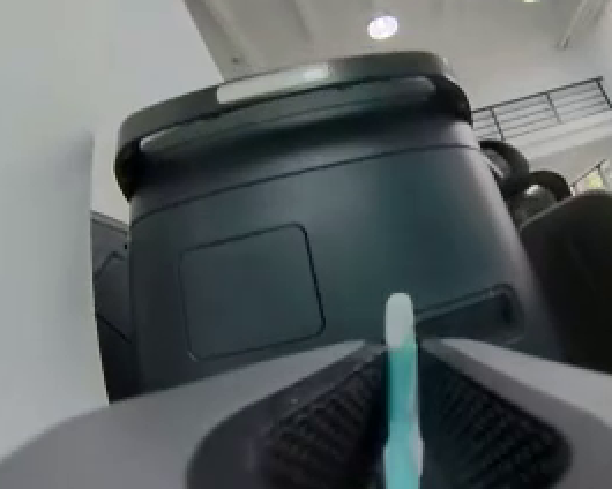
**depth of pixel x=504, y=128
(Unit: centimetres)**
Looks like 542.2cm.

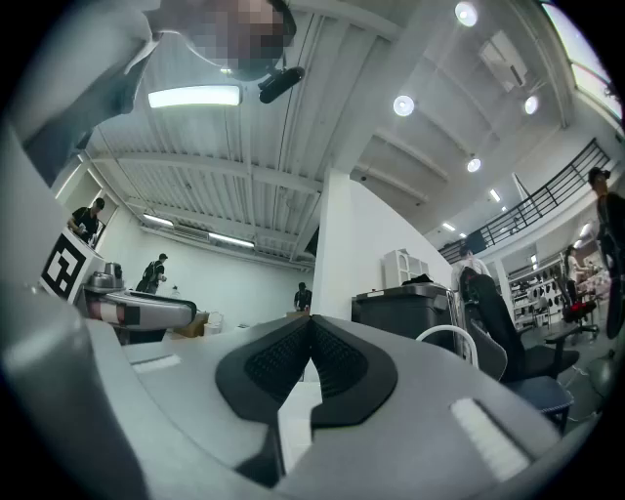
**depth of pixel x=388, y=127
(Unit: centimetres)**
Looks like 369.7cm.

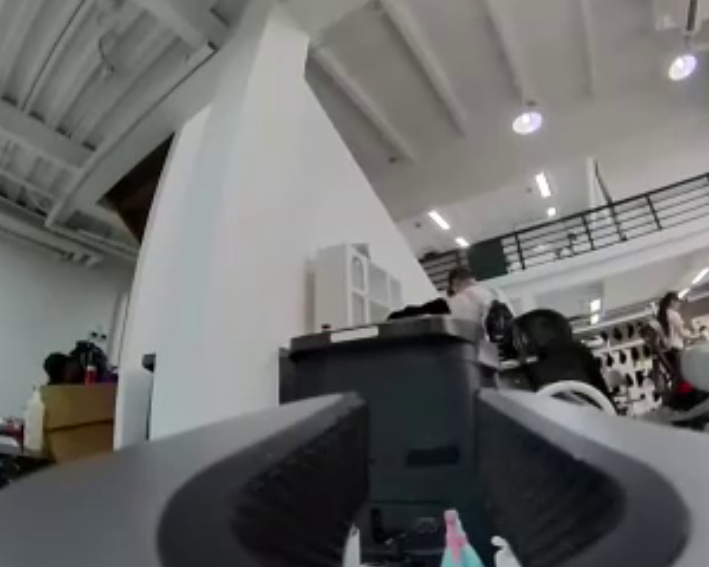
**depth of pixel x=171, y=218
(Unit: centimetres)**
Looks like 176.0cm.

